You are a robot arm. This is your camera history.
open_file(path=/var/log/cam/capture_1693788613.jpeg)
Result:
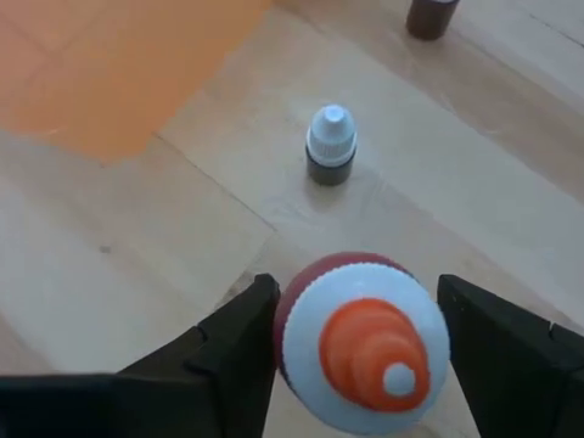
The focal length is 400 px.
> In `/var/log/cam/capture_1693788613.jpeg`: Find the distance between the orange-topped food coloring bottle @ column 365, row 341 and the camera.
6.3 cm
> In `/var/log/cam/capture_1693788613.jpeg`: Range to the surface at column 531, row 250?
15.6 cm
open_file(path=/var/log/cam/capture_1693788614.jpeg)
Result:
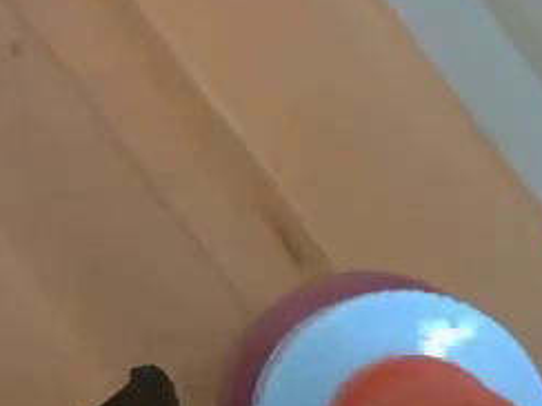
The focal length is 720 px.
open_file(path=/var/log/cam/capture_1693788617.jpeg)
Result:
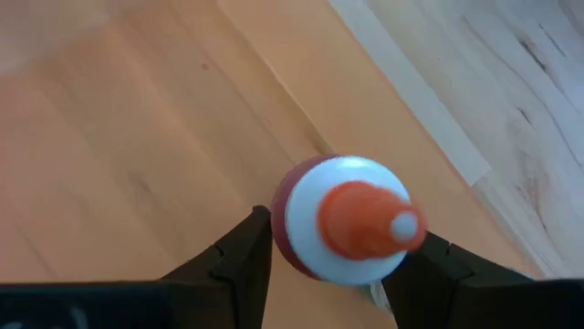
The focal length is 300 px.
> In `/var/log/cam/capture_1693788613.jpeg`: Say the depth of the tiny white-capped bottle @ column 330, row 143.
13.0 cm
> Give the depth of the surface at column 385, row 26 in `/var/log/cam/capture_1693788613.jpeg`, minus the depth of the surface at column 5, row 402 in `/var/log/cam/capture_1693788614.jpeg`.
3.5 cm
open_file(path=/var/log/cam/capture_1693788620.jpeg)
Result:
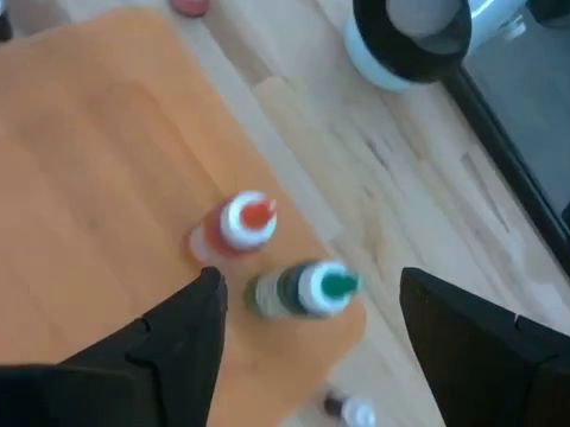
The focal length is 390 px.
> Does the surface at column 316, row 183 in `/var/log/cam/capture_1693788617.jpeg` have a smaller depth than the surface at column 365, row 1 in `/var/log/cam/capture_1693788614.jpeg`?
yep
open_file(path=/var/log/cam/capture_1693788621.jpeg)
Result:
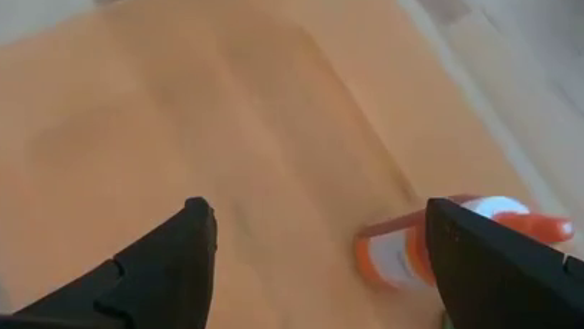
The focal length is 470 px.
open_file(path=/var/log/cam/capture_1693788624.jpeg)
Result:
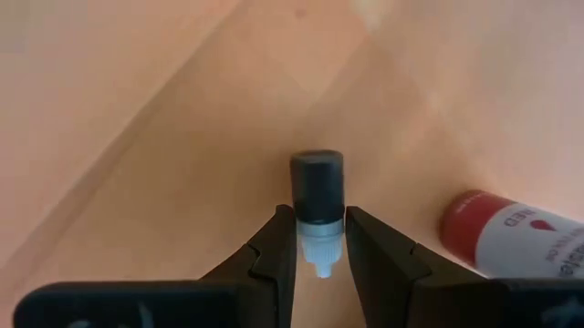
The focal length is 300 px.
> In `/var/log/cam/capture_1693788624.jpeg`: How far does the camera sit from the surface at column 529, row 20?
12.1 cm
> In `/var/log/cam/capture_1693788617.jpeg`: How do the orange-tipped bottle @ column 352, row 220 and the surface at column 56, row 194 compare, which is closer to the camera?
the orange-tipped bottle @ column 352, row 220
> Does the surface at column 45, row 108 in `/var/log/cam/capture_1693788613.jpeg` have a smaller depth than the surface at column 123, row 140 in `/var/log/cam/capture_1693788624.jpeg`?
nope
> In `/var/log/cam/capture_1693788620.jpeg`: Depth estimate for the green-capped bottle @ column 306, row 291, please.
21.3 cm
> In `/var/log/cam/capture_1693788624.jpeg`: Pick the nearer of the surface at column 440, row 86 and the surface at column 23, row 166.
the surface at column 23, row 166
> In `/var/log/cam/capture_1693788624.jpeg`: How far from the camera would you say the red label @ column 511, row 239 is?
10.4 cm
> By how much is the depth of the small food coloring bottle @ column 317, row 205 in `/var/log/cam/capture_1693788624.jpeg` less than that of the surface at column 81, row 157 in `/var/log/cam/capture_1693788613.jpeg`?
8.2 cm
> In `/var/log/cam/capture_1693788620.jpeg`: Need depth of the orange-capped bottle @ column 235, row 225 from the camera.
19.9 cm
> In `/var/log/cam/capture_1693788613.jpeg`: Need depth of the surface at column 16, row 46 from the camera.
19.0 cm
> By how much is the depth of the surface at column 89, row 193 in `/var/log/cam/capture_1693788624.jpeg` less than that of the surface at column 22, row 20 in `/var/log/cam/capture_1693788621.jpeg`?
14.2 cm
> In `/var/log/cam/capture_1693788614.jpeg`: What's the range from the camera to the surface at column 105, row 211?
15.9 cm
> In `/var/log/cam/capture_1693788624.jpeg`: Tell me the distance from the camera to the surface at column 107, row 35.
8.3 cm
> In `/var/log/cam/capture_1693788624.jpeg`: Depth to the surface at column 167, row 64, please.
8.9 cm
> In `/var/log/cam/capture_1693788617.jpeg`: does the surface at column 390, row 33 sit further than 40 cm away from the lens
nope
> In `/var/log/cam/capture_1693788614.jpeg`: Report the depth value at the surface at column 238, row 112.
17.1 cm
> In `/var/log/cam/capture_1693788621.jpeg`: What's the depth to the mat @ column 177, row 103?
24.1 cm
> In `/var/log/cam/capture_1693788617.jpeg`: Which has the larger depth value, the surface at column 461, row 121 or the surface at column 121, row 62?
the surface at column 461, row 121
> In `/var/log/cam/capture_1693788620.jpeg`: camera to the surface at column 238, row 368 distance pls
27.6 cm
